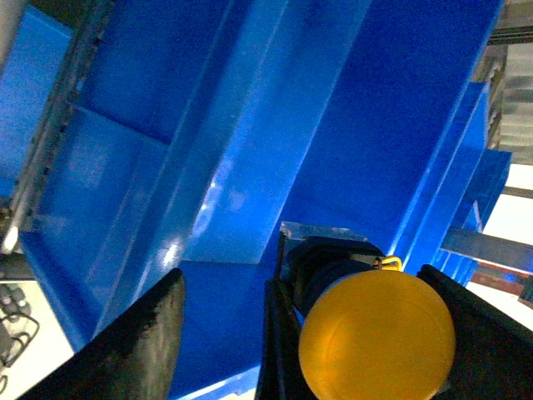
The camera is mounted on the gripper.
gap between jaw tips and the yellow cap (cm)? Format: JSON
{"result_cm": 3.3}

